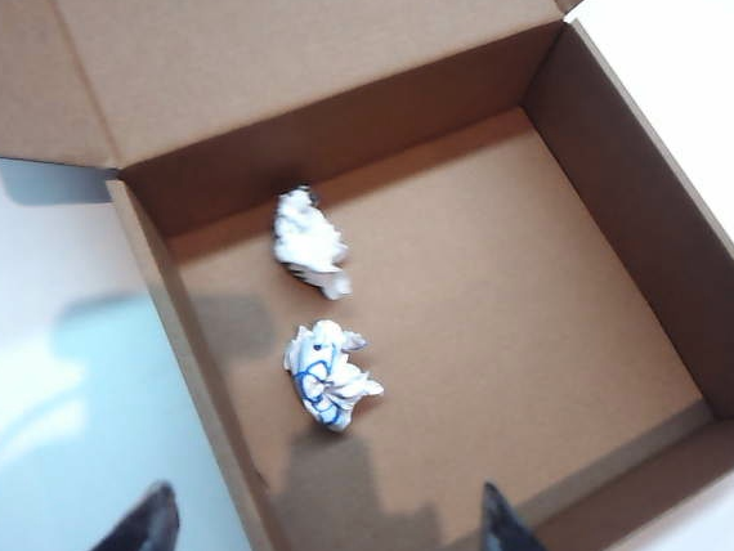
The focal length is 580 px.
- Not the pixel distance, the real one: how far is the surface at (663, 359) from the surface at (21, 280)?
- 29.2 centimeters.
- Under 20 centimeters from the camera, the surface at (65, 458)? Answer yes or no.
- No.
- If you measured straight from the surface at (65, 458) to the surface at (723, 549) with a ruler, what would you get?
- 27.9 centimeters.
- What's the distance from my viewpoint to the surface at (21, 280)?
- 25.6 centimeters.
- The surface at (300, 102) from the surface at (448, 179), distance?
- 9.6 centimeters.
- If I'm looking through this camera, how far away is the surface at (663, 359)?
- 27.5 centimeters.
- Of the surface at (448, 179) and the surface at (300, 102), is the latter farther from the camera? Answer yes or no.
- No.
- Tell me the distance from the viewpoint to the surface at (511, 331).
- 27.2 centimeters.
